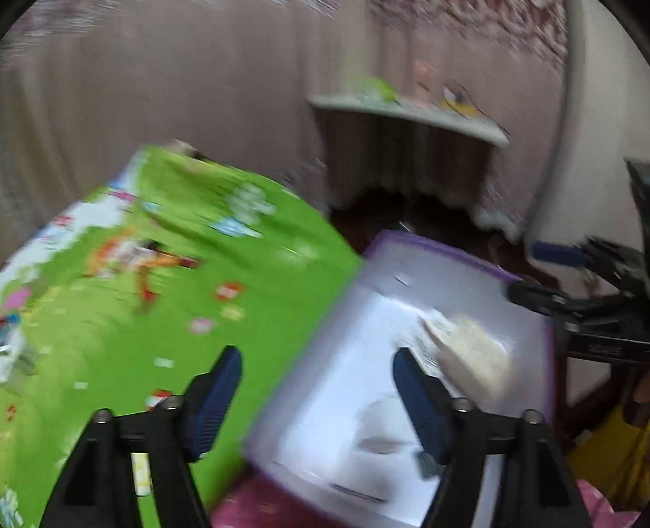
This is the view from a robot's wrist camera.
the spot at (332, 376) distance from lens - 315 millimetres
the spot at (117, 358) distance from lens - 210 millimetres
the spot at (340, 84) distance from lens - 975 millimetres
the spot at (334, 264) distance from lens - 315 millimetres
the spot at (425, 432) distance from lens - 72 millimetres
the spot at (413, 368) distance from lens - 95 millimetres
